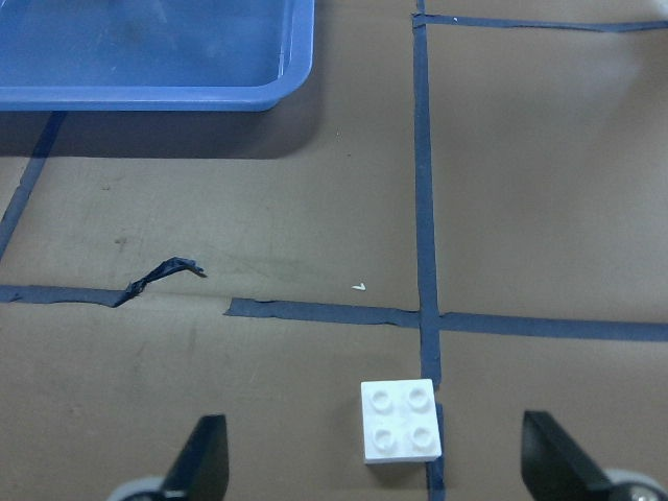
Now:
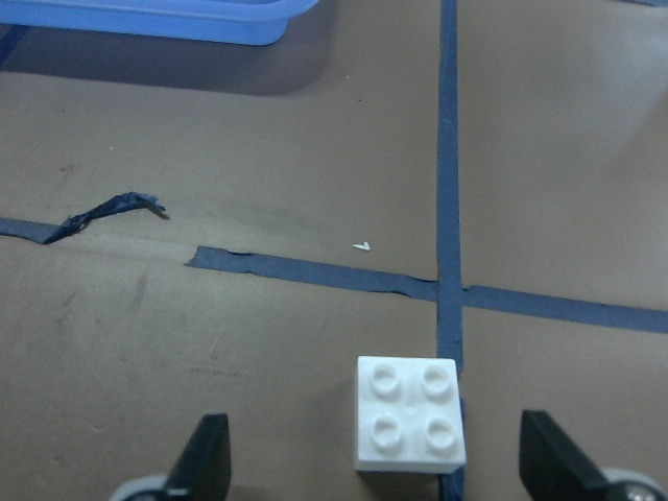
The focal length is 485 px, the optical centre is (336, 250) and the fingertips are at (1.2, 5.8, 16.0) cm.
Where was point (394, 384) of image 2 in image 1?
[387, 403]
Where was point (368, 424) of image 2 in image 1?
[371, 432]
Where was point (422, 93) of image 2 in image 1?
[400, 142]
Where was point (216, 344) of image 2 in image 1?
[254, 377]
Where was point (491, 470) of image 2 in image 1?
[464, 457]
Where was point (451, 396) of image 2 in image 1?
[430, 407]
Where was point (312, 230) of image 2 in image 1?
[319, 276]
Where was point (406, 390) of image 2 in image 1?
[397, 406]
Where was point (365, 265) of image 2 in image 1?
[363, 303]
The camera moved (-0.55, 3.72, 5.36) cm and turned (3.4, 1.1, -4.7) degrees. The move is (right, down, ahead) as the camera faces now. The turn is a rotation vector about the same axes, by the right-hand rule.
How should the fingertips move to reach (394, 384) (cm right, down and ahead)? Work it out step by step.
Same point in image 1: (387, 403)
Lens distortion: small
Without the rotation = (387, 403) rotated by (-3.4, -1.1, 4.7) degrees = (364, 438)
Parallax in y = 438 - 384 = 54 px
Pixels from centre = 438 - 250 = 188 px
Depth = (focal length * move down - pixels from centre * move ahead) / parallax = (485 * 3.72 - 188 * 5.36) / 54 = (1804.2 - 1007.68) / 54 = 796.52 / 54 = 14.8 cm
Right of the camera = (x - centre x) * depth / focal length = (394 - 336) * 14.8 / 485 = 1.8 cm
Down from the camera = (y - centre y) * depth / focal length = (384 - 250) * 14.8 / 485 = 4.1 cm
Offset = (right, down, depth) - fingertips = (1.8, 4.1, 14.8) - (1.2, 5.8, 16.0) = (0.6, -1.7, -1.2) cm
Between the fingers? no
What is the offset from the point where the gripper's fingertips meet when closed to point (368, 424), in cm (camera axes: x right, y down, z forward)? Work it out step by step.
Same point in image 1: (371, 432)
Lens distortion: small
Without the rotation = (371, 432) rotated by (-3.4, -1.1, 4.7) degrees = (346, 467)
Parallax in y = 467 - 424 = 43 px
Pixels from centre = 467 - 250 = 217 px
Depth = (focal length * move down - pixels from centre * move ahead) / parallax = (485 * 3.72 - 217 * 5.36) / 43 = (1804.2 - 1163.12) / 43 = 641.08 / 43 = 14.9 cm
Right of the camera = (x - centre x) * depth / focal length = (368 - 336) * 14.9 / 485 = 1.0 cm
Down from the camera = (y - centre y) * depth / focal length = (424 - 250) * 14.9 / 485 = 5.3 cm
Offset = (right, down, depth) - fingertips = (1.0, 5.3, 14.9) - (1.2, 5.8, 16.0) = (-0.2, -0.5, -1.1) cm
Between the fingers? yes
